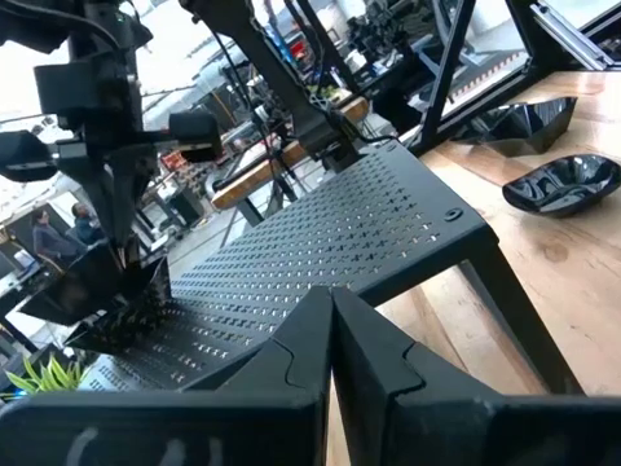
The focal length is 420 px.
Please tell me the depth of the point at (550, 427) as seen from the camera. Close to 3.6 centimetres.
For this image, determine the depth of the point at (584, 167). I'd estimate 38.1 centimetres.
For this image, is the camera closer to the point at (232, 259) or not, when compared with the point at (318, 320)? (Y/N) N
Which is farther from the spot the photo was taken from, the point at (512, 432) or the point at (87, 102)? I'd go with the point at (87, 102).
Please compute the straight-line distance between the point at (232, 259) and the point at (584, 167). It's about 33.1 centimetres.
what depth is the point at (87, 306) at Looks like 33.7 centimetres.
